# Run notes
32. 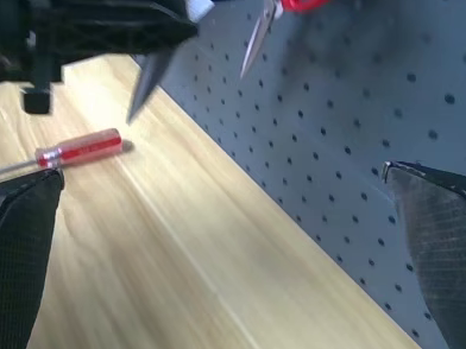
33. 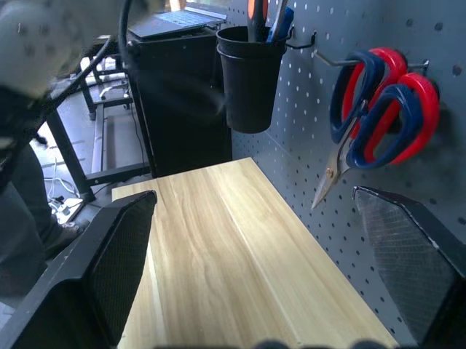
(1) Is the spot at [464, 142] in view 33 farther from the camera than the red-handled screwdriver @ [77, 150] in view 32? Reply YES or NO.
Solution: NO
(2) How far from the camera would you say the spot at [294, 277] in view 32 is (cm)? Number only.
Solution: 38.2
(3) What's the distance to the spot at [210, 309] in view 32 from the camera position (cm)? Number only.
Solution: 35.5
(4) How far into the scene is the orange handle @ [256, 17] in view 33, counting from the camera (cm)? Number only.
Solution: 31.3
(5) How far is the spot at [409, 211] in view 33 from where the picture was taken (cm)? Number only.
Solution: 7.6
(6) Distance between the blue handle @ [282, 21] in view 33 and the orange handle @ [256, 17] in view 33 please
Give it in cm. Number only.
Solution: 4.1
